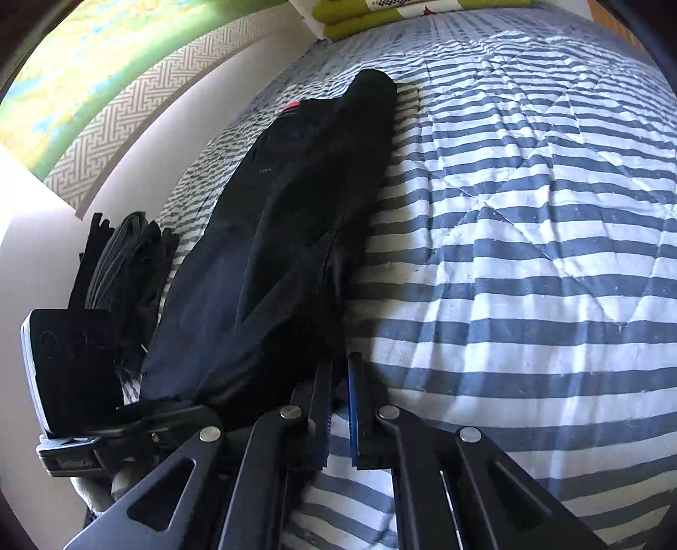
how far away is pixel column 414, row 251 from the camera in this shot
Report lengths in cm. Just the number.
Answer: 14.2
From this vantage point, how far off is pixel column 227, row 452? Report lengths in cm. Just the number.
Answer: 6.2
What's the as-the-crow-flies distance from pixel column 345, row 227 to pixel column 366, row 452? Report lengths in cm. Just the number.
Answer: 11.7
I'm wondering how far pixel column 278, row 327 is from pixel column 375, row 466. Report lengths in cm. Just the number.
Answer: 7.3
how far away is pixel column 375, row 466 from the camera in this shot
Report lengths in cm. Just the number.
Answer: 6.2
